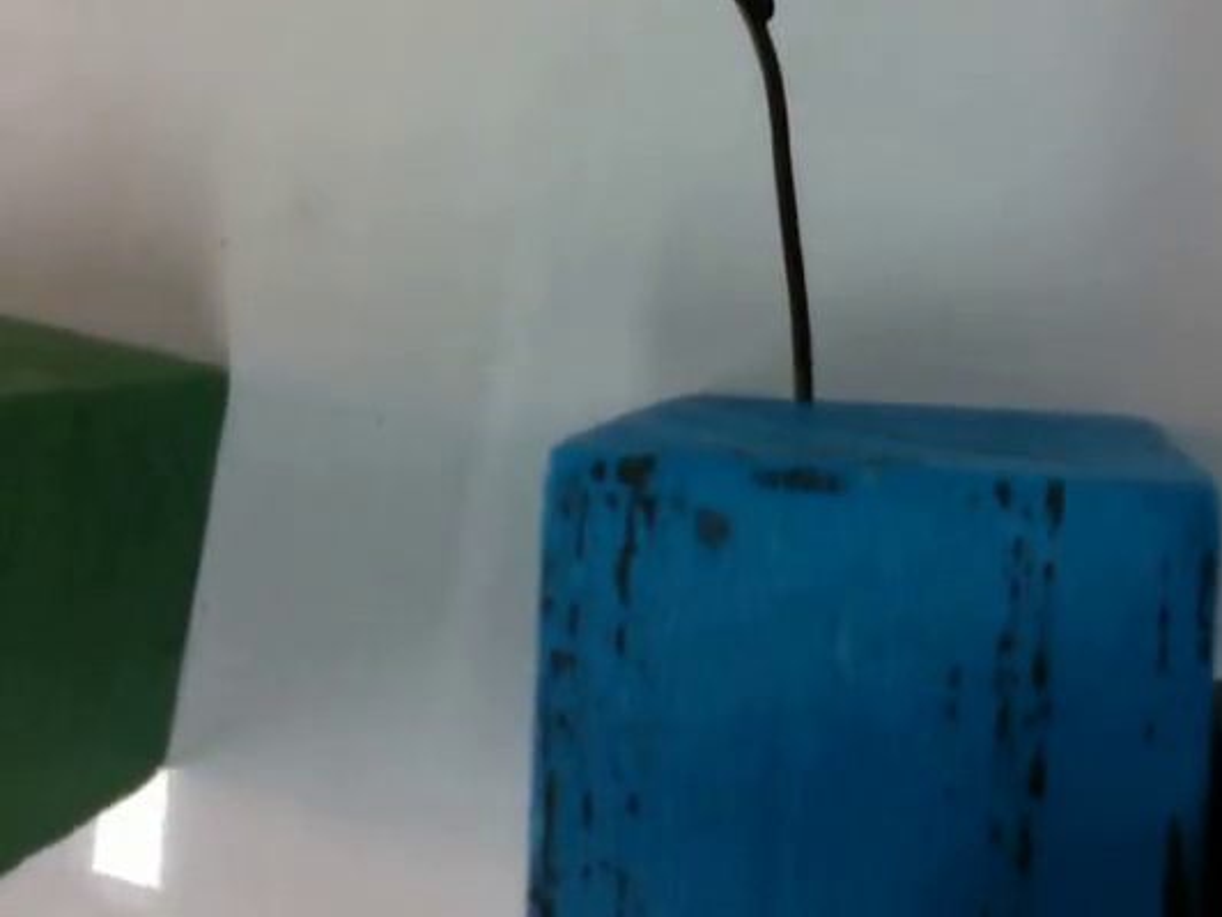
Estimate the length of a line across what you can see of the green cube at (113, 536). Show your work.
True size ≈ 5.1 cm
Edges: (113, 341), (113, 803)
Apparent size = 803 − 341 = 462 px
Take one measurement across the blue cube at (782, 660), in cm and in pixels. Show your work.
True size ≈ 4.8 cm
Edges: (538, 652), (1211, 676)
Apparent size = √((1211 − 538)² + (676 − 652)²) = 673 px
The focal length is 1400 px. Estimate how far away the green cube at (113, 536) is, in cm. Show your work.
Depth = focal length × true size ÷ apparent size = 1400 × 5.1 ÷ 462 = 15.5 cm
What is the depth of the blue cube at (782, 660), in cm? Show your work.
Depth = focal length × true size ÷ apparent size = 1400 × 4.8 ÷ 673 = 10.0 cm
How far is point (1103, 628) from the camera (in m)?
0.098
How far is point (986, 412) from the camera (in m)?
0.145
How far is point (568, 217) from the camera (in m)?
0.154
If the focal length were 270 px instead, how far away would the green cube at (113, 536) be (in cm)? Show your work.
Depth = focal length × true size ÷ apparent size = 270 × 5.1 ÷ 462 = 3.0 cm
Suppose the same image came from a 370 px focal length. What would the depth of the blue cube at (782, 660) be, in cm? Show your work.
Depth = focal length × true size ÷ apparent size = 370 × 4.8 ÷ 673 = 2.6 cm
